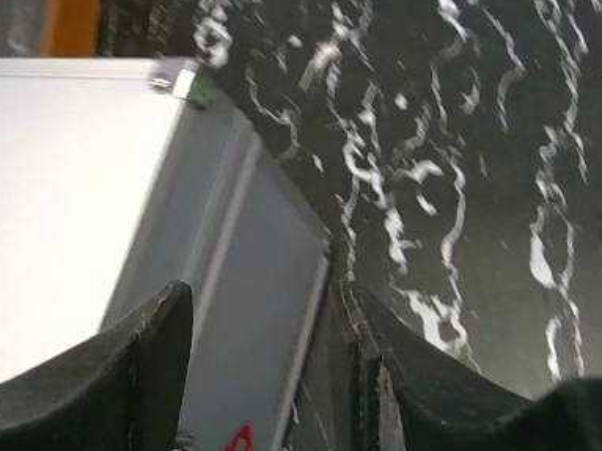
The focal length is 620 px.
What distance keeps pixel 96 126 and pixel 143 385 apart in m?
0.12

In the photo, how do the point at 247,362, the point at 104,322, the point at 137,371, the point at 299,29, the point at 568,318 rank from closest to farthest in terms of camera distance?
1. the point at 137,371
2. the point at 104,322
3. the point at 247,362
4. the point at 568,318
5. the point at 299,29

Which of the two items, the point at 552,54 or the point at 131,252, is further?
the point at 552,54

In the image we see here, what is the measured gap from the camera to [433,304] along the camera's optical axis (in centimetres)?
30.5

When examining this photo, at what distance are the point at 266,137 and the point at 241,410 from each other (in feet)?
0.58

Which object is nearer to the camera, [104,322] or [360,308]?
[360,308]

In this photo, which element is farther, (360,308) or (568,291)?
(568,291)

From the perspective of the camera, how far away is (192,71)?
196mm

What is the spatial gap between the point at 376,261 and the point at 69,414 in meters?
0.26

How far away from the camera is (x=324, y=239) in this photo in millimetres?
319

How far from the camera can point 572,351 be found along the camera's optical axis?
0.28 meters

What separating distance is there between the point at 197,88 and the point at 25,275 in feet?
0.26

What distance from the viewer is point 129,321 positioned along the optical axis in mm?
111

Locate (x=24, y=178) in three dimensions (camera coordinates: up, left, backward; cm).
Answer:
(1.5, 9.1, -20.0)

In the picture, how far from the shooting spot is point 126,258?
0.18 metres

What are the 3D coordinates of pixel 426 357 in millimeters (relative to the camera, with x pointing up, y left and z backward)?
(-20, -19, -94)

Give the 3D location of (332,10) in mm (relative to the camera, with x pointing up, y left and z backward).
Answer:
(140, -20, -401)

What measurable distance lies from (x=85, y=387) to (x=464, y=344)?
0.24 m

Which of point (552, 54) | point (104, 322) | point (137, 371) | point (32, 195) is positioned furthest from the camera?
point (552, 54)

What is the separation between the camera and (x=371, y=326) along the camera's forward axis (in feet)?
0.36

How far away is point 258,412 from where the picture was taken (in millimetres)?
276

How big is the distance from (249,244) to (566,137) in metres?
0.18

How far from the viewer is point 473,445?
0.147ft
